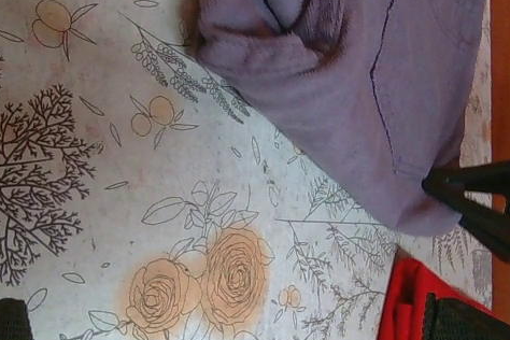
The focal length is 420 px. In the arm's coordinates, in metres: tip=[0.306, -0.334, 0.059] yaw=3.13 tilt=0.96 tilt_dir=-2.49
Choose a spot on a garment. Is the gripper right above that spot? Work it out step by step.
Garment: pixel (341, 22)
Going straight down, the gripper lands at: (95, 287)
Error right in the image ≈ 0.095 m
Error up in the image ≈ 0.105 m
Image right, in the arm's axes = (cos(yaw), sin(yaw)) = (cos(3.13), sin(3.13)) = (-1.000, 0.012)
Image up, in the arm's axes = (-sin(yaw), cos(yaw)) = (-0.012, -1.000)
Move = error right · image right + error up · image up = 0.095 · (-1.000, 0.012) + 0.105 · (-0.012, -1.000) = (-0.096, -0.104) m
New position = tip + move = (0.306, -0.334) + (-0.096, -0.104) = (0.210, -0.438) m
Distance to move = √((-0.096)² + (-0.104)²) = 0.142 m
Lined up (within 0.02 m)? 0.142 ≥ 0.02, so no
